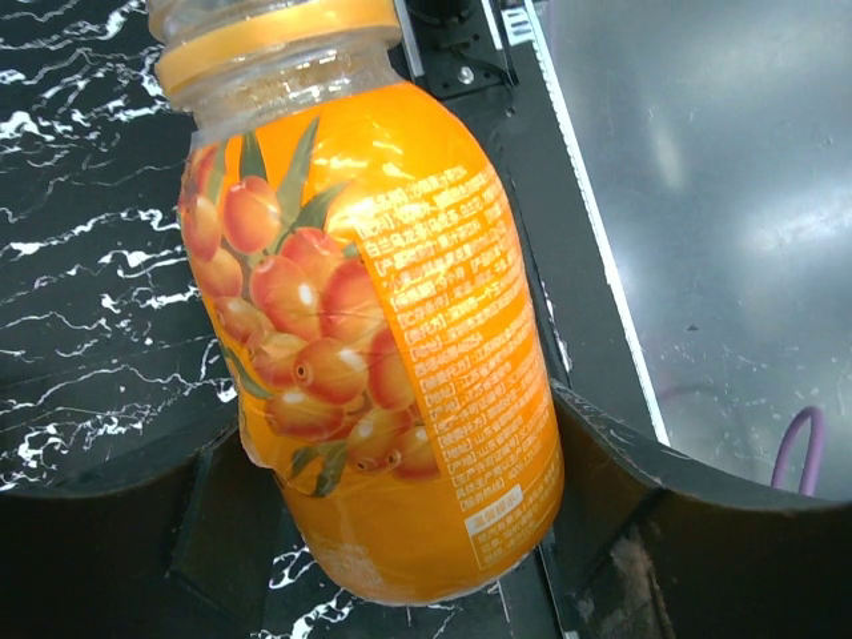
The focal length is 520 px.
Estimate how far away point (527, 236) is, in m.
0.47
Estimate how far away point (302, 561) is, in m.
0.45
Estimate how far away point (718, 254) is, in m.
0.46
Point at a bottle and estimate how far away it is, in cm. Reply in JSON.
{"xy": [348, 226], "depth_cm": 7.2}
